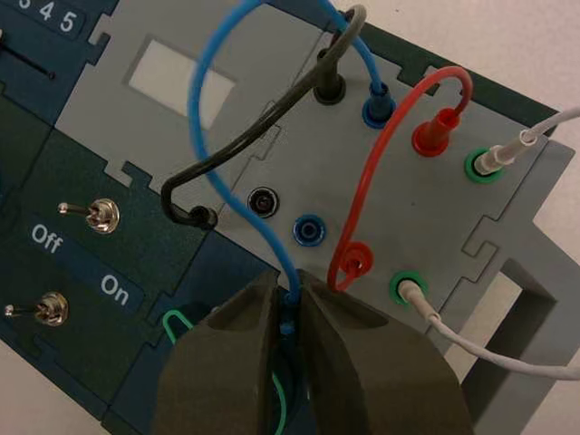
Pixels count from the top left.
The z-distance from the camera to the round blue-ringed socket seen at (310,229) is 0.164 meters.
The estimated distance from the small blue banana plug seen at (287,317) to the round blue-ringed socket seen at (310,229) is 0.046 meters.
Of the pair the spot at pixel (547,255) and the small blue banana plug seen at (287,317), the one farther out is the spot at pixel (547,255).
Comparing the spot at pixel (384,362) with the spot at pixel (568,266), the nearer to the camera is the spot at pixel (384,362).
The spot at pixel (384,362) and the spot at pixel (547,255) are 0.111 meters apart.
The distance between the lens and the spot at pixel (433,408) is 0.071 meters.
The camera is separated from the spot at pixel (232,39) by 0.174 meters.
Seen from the camera, of the spot at pixel (239,362) and the spot at pixel (414,294) the further one is the spot at pixel (414,294).
